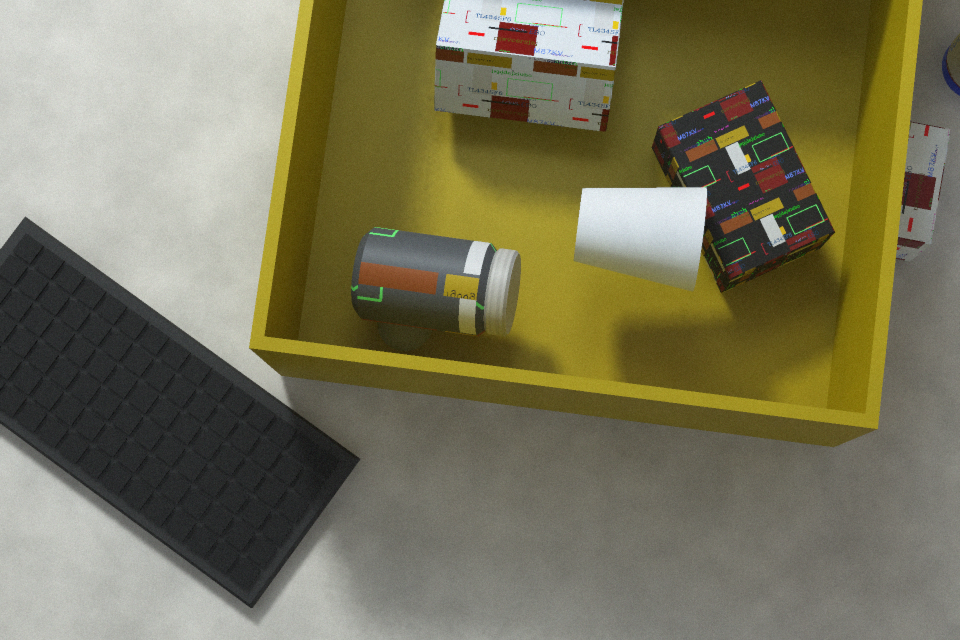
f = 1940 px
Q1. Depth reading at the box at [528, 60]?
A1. 1.33 metres

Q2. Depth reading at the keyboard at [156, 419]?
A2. 1.38 metres

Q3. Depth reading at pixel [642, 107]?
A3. 1.42 metres

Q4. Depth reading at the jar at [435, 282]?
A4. 1.30 metres

